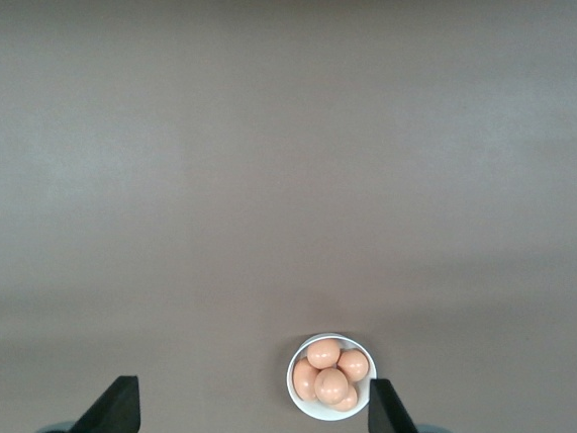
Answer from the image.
The span of the brown egg located at (322, 351) from edge to edge is 4.1 centimetres.
Seen from the camera, the brown egg located at (322, 351) lies at a depth of 50.5 centimetres.
From where the picture was taken, the bowl is about 52.4 centimetres away.
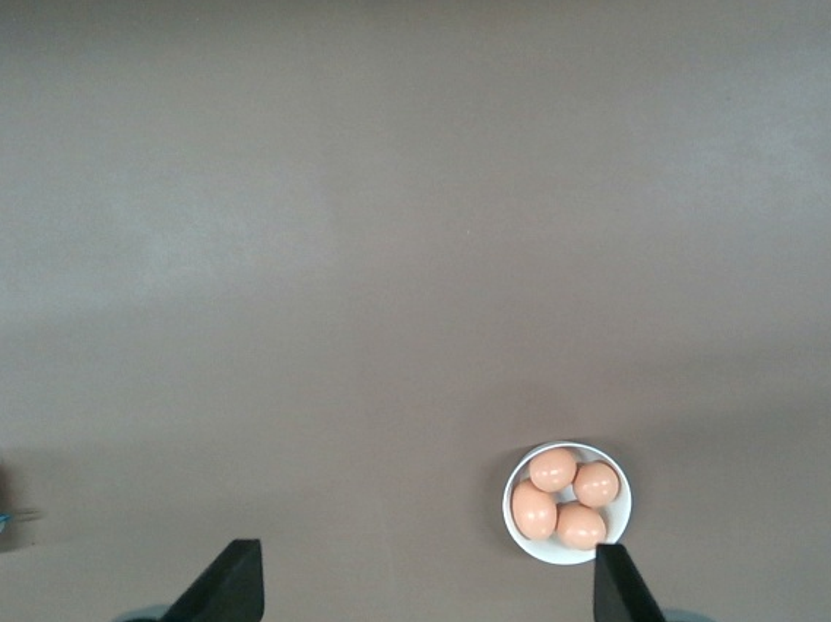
Seen from the camera, the bowl lies at a depth of 52.9 centimetres.
From where the picture was taken, the brown egg located at (581, 529) is about 51.4 centimetres away.
